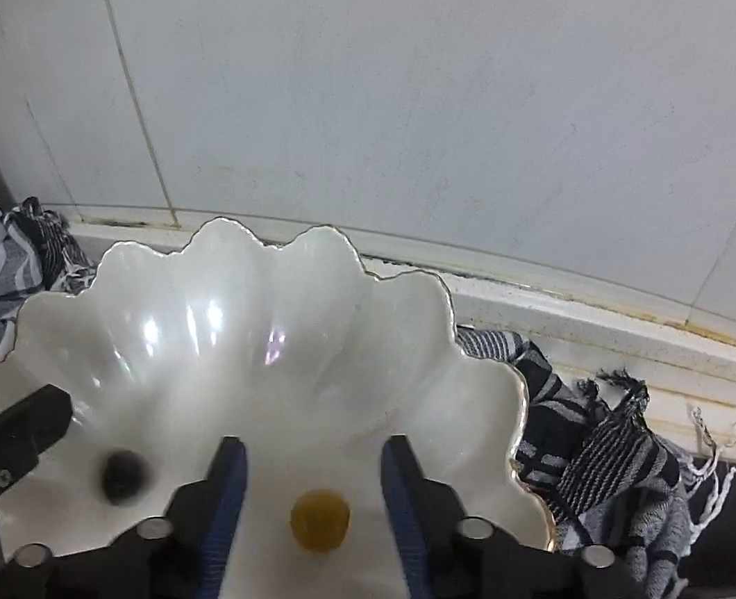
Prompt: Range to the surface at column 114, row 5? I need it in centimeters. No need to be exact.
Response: About 16 centimeters.

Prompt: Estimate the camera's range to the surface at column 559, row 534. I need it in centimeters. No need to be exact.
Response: About 16 centimeters.

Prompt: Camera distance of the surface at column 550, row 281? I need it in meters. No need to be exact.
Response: About 0.23 meters.

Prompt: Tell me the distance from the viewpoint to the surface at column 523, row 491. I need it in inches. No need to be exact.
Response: About 5 inches.

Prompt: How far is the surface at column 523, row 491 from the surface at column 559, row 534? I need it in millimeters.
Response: About 59 millimeters.

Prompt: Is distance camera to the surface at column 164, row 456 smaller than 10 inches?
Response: Yes.

